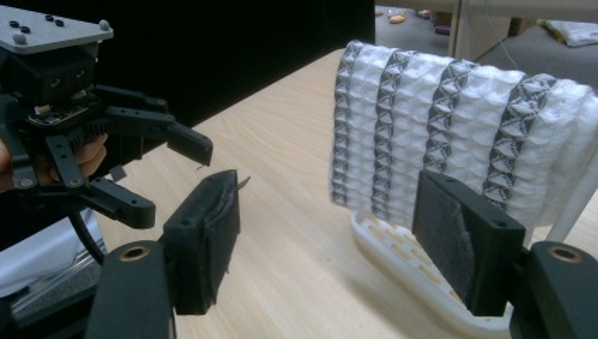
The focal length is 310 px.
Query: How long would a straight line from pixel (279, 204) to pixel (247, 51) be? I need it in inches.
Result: 40.3 inches
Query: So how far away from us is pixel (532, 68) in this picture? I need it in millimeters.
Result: 1541 millimeters
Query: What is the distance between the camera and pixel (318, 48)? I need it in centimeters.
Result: 152.1 centimeters
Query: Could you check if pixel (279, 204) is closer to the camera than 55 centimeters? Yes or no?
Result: yes
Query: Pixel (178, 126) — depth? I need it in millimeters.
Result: 255 millimeters
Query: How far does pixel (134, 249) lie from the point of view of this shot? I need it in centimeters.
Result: 6.5 centimeters
